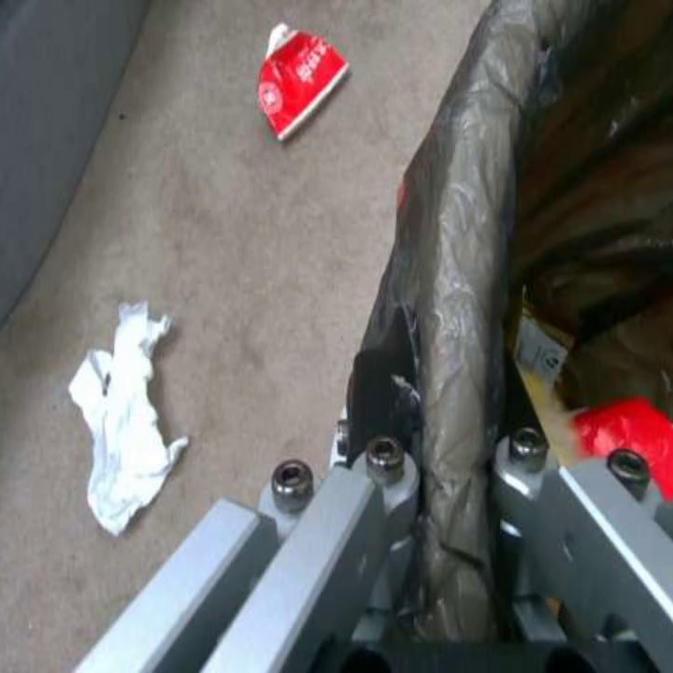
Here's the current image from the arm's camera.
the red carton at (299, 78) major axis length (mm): 154
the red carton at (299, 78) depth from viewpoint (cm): 72.3
